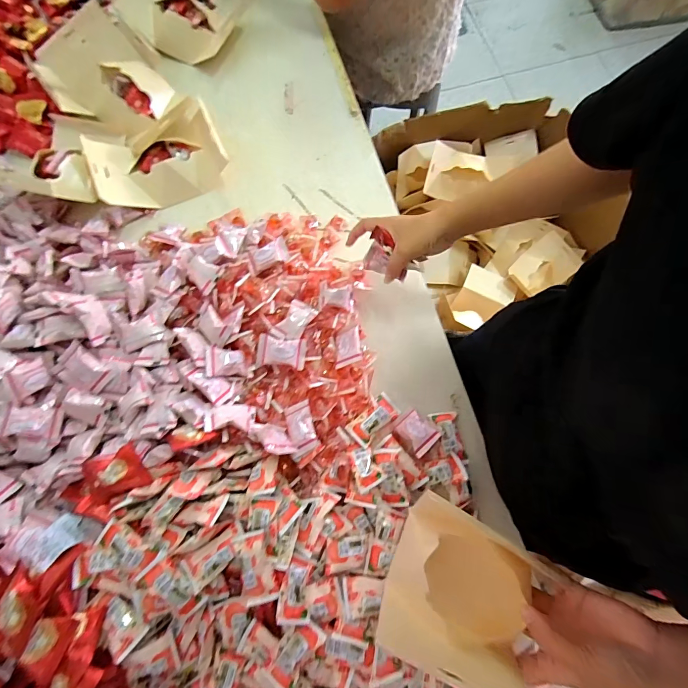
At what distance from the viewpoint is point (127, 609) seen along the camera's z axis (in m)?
0.413

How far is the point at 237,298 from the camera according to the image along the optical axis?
1.729 ft

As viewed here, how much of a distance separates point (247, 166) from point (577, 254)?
2.691ft

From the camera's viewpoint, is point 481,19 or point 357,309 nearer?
point 357,309

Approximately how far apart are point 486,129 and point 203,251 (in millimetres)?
813

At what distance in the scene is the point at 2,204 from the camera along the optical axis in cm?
54.2

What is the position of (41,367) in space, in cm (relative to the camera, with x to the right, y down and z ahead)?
(-37.2, 2.9, 44.3)

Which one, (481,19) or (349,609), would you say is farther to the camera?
(481,19)

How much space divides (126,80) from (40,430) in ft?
1.831

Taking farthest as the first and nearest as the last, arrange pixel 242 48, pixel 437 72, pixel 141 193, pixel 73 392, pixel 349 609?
pixel 437 72
pixel 242 48
pixel 141 193
pixel 73 392
pixel 349 609

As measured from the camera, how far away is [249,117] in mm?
620

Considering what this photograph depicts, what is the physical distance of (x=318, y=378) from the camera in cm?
50.2

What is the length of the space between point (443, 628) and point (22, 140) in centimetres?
91.1

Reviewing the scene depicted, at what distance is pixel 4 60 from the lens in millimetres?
607

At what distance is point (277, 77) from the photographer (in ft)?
2.112

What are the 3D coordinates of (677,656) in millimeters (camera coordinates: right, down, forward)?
(240, 225, 260)

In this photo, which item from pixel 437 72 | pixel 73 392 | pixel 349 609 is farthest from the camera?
pixel 437 72

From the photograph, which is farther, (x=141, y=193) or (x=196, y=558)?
(x=141, y=193)

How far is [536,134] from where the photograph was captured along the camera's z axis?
0.934 meters

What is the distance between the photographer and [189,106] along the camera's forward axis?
58.9cm

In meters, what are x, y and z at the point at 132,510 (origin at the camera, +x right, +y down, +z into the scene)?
(-0.248, 0.195, 0.422)

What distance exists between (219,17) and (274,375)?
2.260ft

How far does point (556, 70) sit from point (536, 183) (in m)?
1.750
